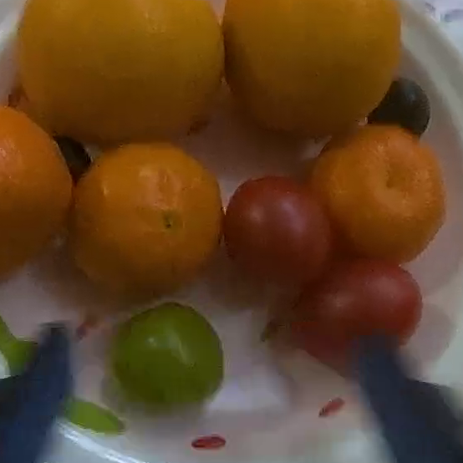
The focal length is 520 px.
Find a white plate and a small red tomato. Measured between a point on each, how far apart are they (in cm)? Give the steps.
White plate: at (297, 453), depth ≈ 12.9 cm
Small red tomato: at (278, 230), depth ≈ 13.6 cm
Difference in the image plane ≈ 6.2 cm
Depth difference = 13.6 - 12.9 = 0.7 cm
Total distance = sqrt(difference in the image plane^2 + depth difference^2) = sqrt(6.2^2 + 0.7^2) = 6.2 cm
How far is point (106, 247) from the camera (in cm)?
12.6
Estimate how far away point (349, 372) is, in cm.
14.8
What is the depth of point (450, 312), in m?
0.151
